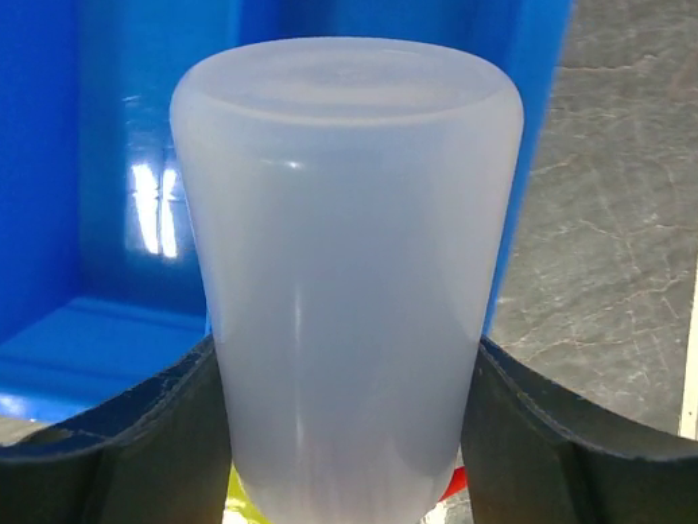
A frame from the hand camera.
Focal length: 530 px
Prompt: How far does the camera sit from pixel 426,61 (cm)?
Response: 10.2

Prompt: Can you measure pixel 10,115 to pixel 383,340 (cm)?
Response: 17.2

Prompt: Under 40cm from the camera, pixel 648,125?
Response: yes

